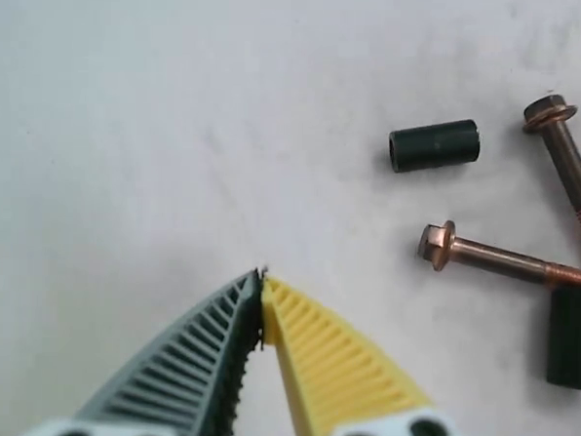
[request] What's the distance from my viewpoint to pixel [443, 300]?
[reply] About 18.2 cm from the camera.
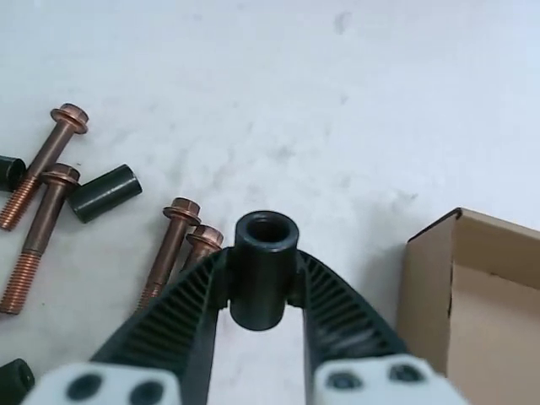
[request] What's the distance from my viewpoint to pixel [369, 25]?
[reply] About 29.9 cm from the camera.
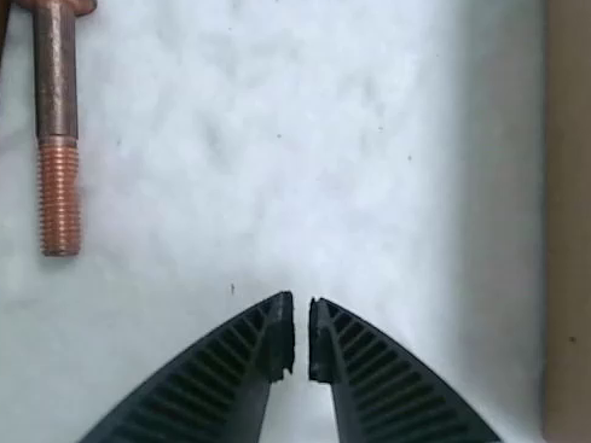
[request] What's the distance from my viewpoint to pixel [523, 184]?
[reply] About 18.7 cm from the camera.
